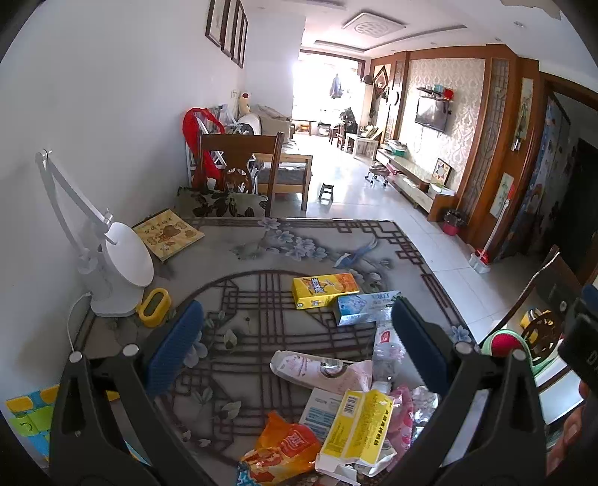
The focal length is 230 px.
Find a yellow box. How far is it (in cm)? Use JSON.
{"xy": [323, 290], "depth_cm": 45.1}
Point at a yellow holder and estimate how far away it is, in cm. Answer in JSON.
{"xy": [155, 307], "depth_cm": 37.6}
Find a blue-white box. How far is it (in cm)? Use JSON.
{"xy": [364, 307], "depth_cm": 42.0}
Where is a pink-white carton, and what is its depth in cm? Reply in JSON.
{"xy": [318, 370], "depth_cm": 29.3}
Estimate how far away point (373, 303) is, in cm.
43.0
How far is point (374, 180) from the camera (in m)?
3.385
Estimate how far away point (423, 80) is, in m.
2.663
